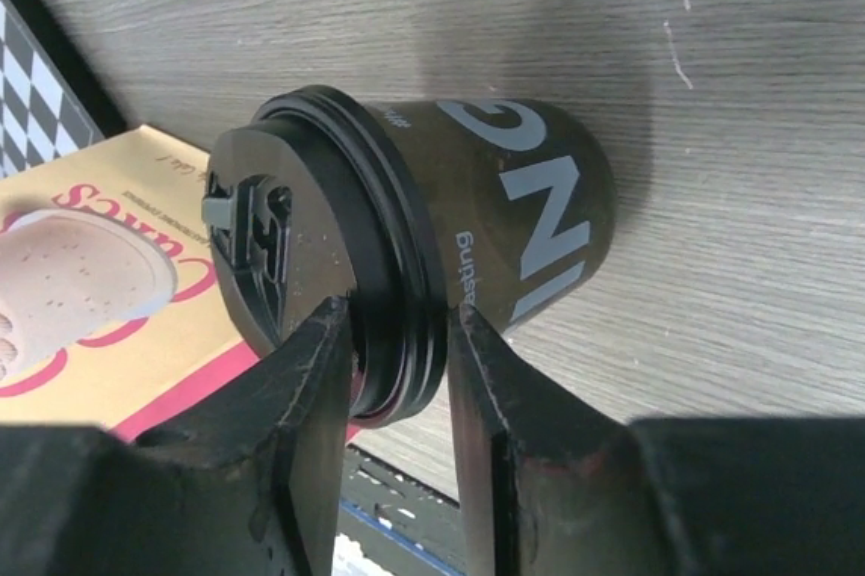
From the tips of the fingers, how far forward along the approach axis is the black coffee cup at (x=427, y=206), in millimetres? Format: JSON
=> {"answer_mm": 17}
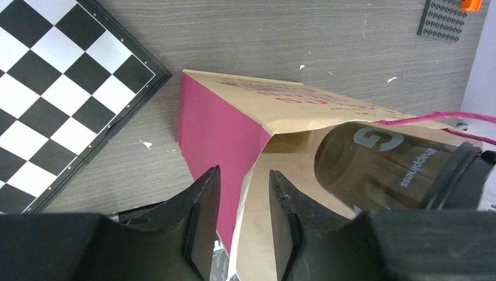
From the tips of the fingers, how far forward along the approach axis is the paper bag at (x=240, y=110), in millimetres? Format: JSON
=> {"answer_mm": 35}
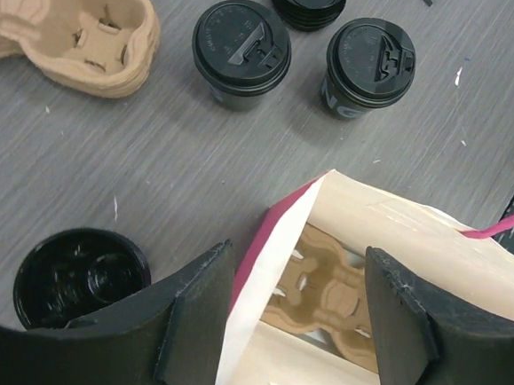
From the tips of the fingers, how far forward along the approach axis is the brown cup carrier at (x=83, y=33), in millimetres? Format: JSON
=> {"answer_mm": 289}
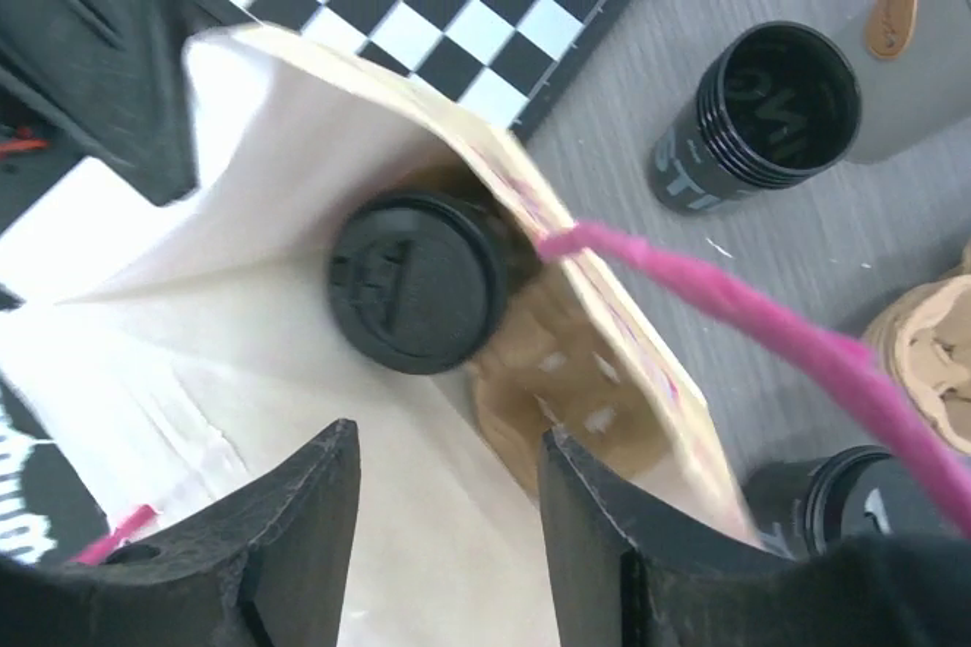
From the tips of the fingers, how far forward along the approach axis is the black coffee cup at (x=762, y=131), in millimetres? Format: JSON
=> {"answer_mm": 297}
